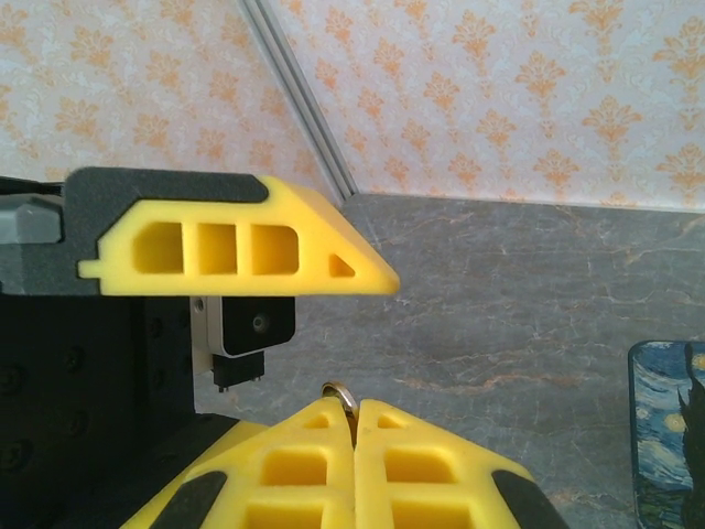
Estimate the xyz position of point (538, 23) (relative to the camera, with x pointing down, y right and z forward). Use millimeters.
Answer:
(-258, 197, 464)

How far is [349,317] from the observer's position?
1.836ft

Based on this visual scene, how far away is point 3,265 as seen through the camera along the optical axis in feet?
0.260

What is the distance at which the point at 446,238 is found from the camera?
23.91 inches

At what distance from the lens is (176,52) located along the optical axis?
2.127 feet

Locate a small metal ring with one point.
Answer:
[338,392]

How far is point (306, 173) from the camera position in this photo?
0.839 metres

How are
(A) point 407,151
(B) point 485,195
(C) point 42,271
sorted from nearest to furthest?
(C) point 42,271 < (B) point 485,195 < (A) point 407,151

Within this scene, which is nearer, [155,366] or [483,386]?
[155,366]

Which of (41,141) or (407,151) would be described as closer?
(41,141)

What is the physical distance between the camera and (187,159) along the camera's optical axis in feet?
2.238

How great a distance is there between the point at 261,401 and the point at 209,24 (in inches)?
22.73

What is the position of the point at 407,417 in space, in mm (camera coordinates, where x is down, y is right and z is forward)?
(30, 10, 83)

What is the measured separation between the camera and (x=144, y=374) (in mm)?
124

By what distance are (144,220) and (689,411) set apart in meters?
0.299

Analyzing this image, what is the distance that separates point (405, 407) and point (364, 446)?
0.369m

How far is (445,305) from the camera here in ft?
1.657

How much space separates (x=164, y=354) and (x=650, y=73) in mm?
508
